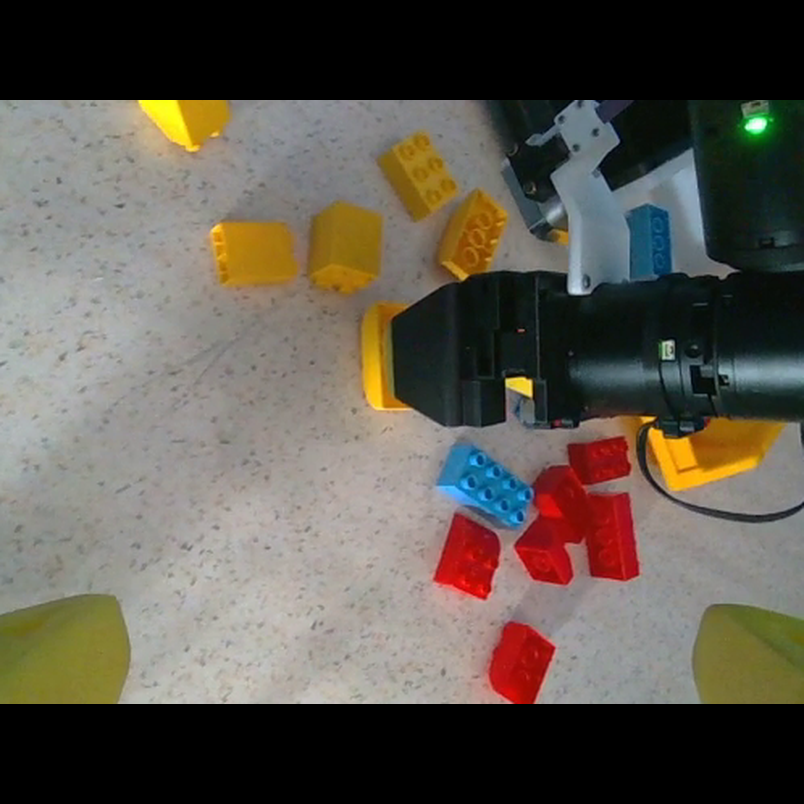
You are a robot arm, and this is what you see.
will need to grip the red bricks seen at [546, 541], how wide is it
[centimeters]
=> 3.3 cm.
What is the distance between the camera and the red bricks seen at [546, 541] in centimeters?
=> 42.8 cm.
